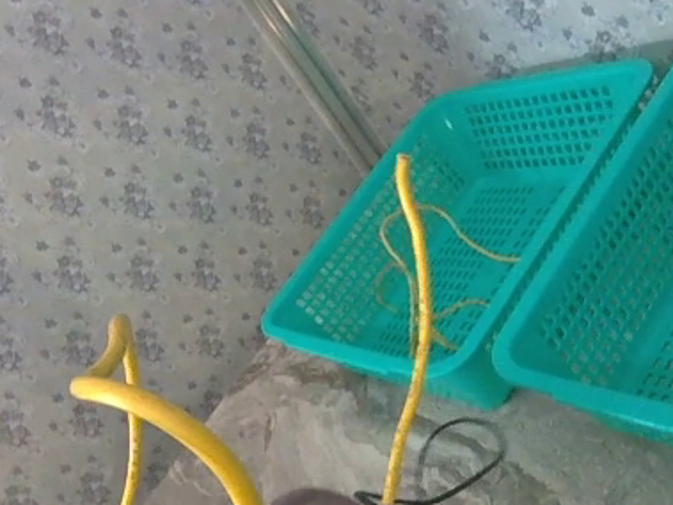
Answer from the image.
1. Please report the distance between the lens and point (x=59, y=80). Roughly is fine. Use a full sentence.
From where the picture was taken, point (x=59, y=80) is about 75 cm away.
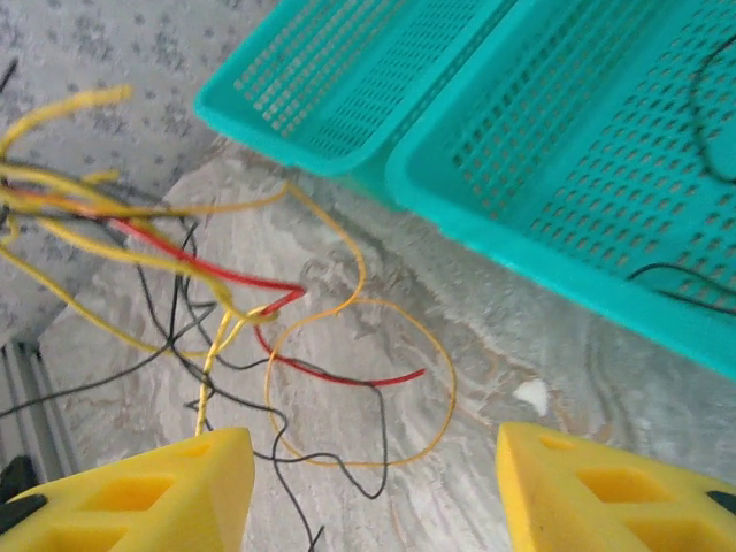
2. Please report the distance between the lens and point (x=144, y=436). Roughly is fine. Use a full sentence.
From where the picture was taken, point (x=144, y=436) is about 40 cm away.
